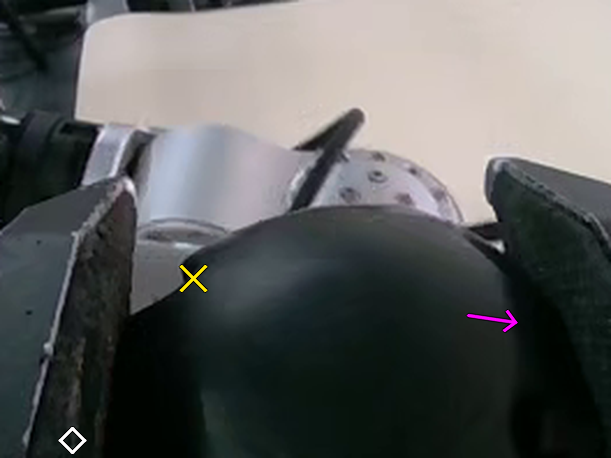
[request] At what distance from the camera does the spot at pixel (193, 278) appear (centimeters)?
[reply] Approx. 8.8 cm.
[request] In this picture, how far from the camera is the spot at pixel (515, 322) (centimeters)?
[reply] Approx. 8.0 cm.
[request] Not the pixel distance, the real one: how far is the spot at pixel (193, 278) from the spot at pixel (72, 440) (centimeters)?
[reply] Approx. 2.3 cm.
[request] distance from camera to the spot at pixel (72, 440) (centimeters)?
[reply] Approx. 6.9 cm.
